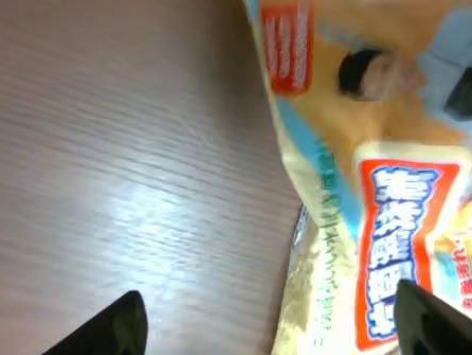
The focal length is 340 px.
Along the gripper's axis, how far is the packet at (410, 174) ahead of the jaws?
4.8 centimetres more.
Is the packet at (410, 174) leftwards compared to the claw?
nope
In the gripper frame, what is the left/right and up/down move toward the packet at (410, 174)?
Move 5.6 centimetres right and 2.3 centimetres up.
